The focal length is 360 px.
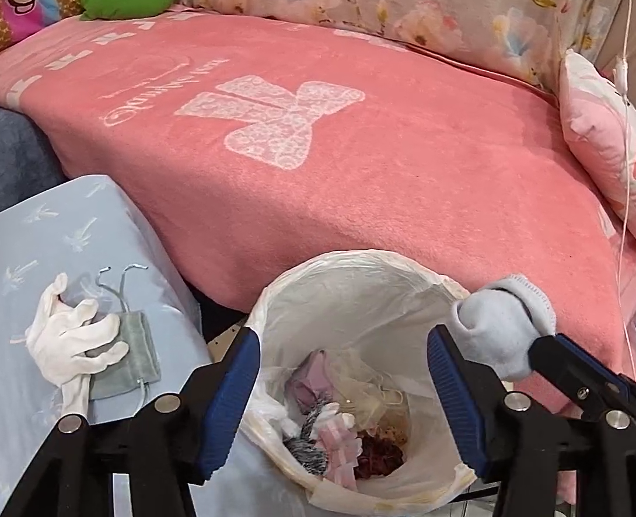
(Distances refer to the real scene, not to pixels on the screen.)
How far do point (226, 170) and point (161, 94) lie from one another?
229 millimetres

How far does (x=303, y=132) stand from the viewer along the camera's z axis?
18.01 inches

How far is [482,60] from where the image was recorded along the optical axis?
0.733 m

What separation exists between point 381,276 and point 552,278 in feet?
0.661

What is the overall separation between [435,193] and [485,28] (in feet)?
1.939

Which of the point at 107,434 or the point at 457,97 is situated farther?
the point at 457,97

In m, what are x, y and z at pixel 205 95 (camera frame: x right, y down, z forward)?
(-0.178, -0.246, 0.494)

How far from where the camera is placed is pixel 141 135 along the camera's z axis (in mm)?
418

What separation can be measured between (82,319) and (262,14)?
3.245 feet

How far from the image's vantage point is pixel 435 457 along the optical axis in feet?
1.044

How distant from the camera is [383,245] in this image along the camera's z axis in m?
0.367

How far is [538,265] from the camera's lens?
0.358 m

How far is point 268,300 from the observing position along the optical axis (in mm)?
314

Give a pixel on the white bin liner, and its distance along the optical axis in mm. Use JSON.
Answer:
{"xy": [366, 291], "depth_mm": 393}

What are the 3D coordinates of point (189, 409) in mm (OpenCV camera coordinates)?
(-33, 39, 82)

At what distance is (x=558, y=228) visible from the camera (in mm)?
405

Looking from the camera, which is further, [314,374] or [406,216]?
[314,374]

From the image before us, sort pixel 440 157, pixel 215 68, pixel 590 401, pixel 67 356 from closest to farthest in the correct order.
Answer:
pixel 590 401
pixel 67 356
pixel 440 157
pixel 215 68
